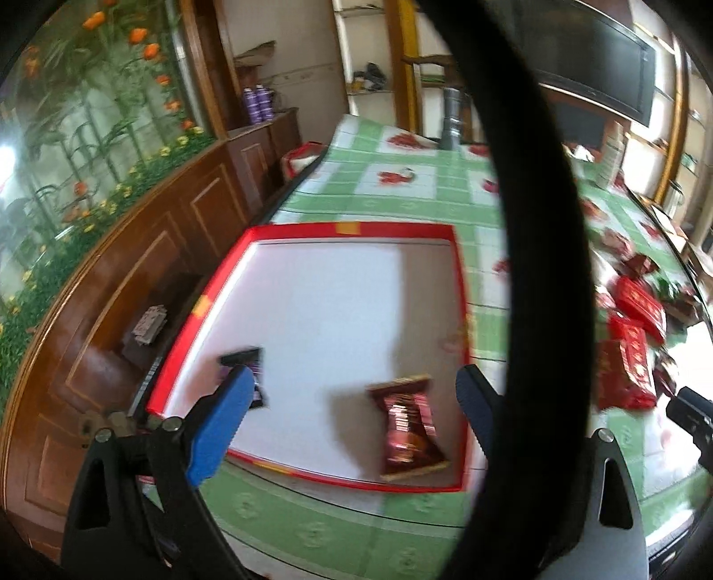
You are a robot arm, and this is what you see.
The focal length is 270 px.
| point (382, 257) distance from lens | 305 mm |
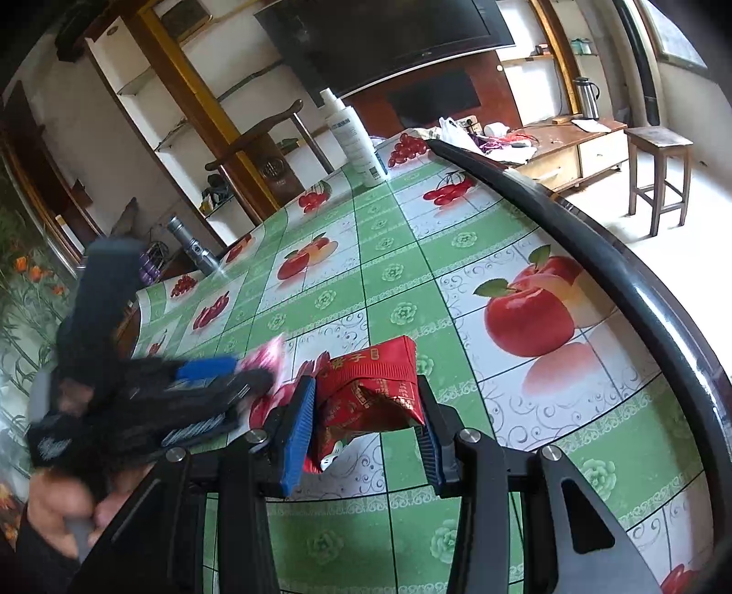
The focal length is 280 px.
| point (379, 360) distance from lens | 107 mm |
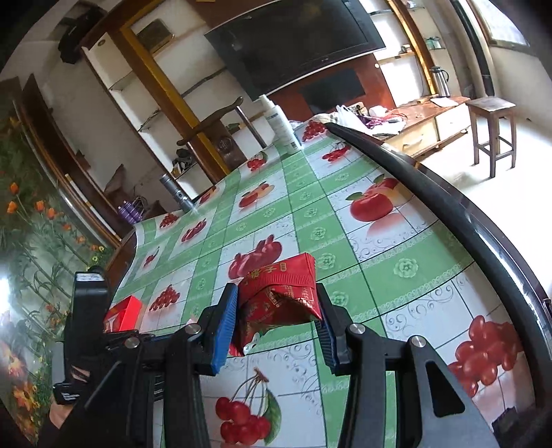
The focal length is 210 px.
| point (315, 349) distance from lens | 155 mm |
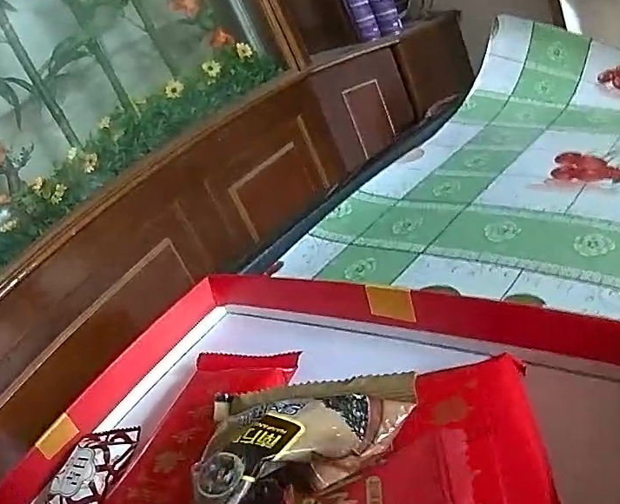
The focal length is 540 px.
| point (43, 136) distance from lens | 960 mm |
